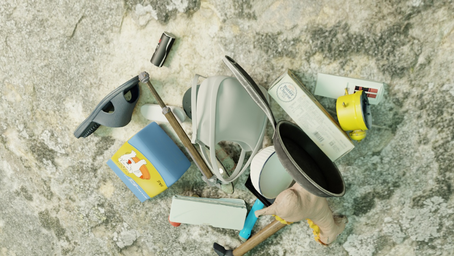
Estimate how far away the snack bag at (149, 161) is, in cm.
86.1
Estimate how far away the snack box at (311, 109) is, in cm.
70.9
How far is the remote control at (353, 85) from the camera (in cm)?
71.1
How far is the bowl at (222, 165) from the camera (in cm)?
79.4
